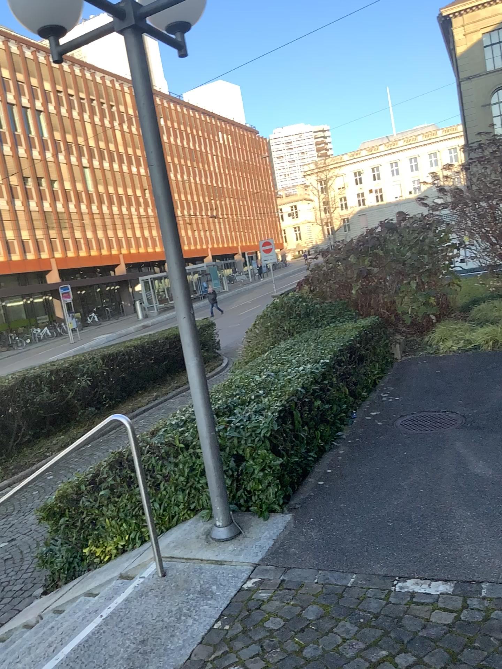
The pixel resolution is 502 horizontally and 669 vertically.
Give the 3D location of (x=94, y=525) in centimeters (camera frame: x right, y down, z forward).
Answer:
(-126, 160, 450)

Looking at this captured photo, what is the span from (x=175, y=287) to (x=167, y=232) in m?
0.34

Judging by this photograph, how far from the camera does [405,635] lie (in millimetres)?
2344

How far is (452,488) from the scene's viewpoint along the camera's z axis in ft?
12.1

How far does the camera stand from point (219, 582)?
3.02m

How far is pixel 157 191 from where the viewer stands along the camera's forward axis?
3.36 metres

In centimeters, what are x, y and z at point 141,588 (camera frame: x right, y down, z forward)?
(-61, 146, 312)

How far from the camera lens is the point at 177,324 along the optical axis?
3449 mm

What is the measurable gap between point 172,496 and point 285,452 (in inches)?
37.1

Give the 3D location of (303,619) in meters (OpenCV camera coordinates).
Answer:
(0.25, 1.35, 2.57)

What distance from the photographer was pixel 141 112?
321 centimetres

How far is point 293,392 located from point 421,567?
2144mm

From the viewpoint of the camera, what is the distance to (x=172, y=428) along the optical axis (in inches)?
175

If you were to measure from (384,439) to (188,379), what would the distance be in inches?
88.5

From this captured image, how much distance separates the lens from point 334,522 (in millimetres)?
3473

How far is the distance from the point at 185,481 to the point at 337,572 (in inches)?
63.4

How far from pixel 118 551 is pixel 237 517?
1.11 meters

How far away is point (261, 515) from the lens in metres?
3.77
